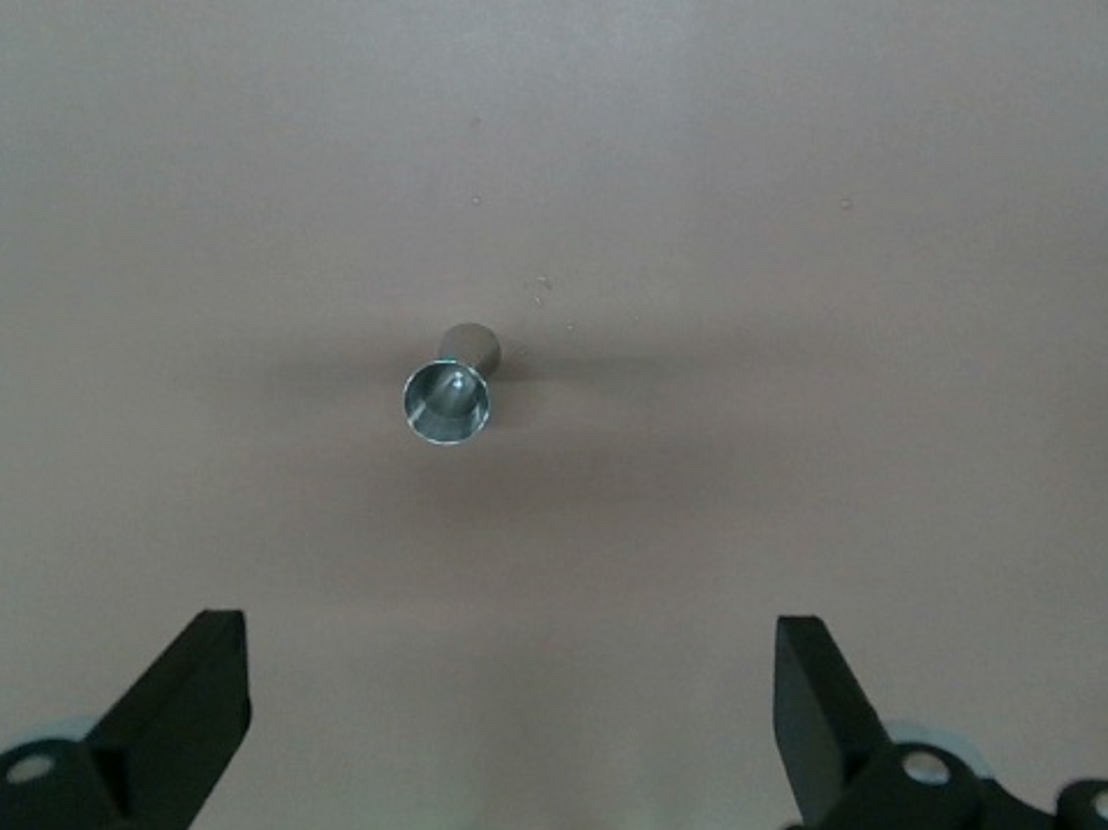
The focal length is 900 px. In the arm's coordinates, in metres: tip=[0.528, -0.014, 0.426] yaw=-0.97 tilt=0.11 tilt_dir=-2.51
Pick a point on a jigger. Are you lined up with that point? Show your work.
Jigger: at (452, 387)
Going straight down, the gripper lands at: (554, 252)
Error right in the image: about -0.058 m
Error up in the image: about -0.061 m
Image right, in the arm's axes = (cos(yaw), sin(yaw)) = (cos(-0.97), sin(-0.97)) = (0.565, -0.825)
Image up, in the arm's axes = (-sin(yaw), cos(yaw)) = (0.825, 0.565)
Move = error right * image right + error up * image up = -0.058 * (0.565, -0.825) + (-0.061) * (0.825, 0.565) = (-0.083, 0.013) m
Target = tip + move = (0.528, -0.014) + (-0.083, 0.013) = (0.445, -0.001) m
Distance to move = sqrt((-0.083)^2 + 0.013^2) = 0.084 m
Lined up (within 0.02 m)? 0.084 >= 0.02, so no
